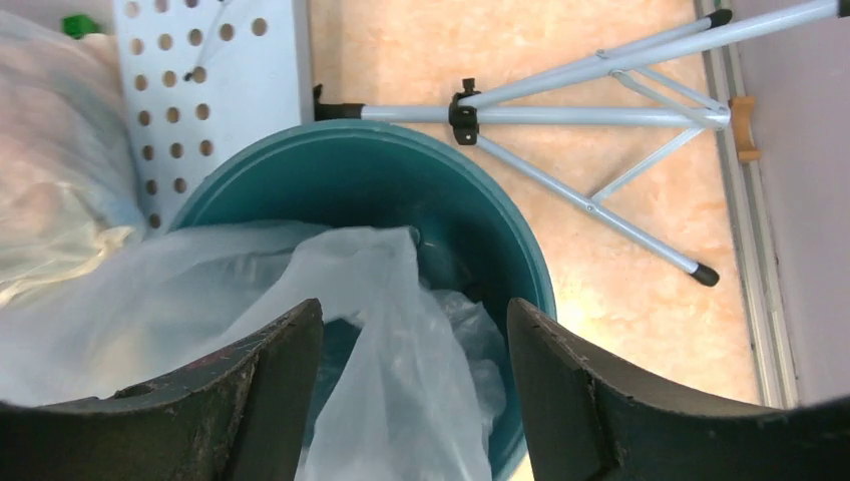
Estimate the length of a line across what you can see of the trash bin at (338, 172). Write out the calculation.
Physical size ≈ 19.4 cm
Opposite edges: (230, 160), (544, 260)
Size in pixels = √((544 − 230)² + (260 − 160)²) = 330 px
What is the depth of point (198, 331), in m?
0.259
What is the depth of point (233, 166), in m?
0.262
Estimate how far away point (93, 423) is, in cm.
4.5
